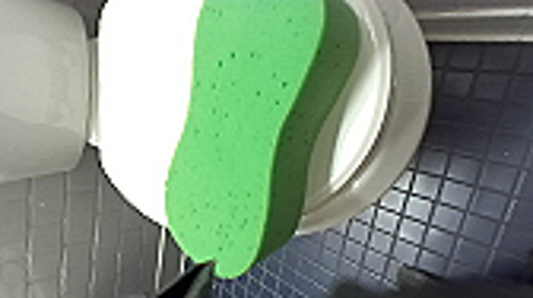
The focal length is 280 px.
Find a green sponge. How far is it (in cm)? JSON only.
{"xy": [277, 45], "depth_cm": 18.0}
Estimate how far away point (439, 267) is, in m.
0.56
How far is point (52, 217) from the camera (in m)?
0.74
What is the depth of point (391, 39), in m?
0.21
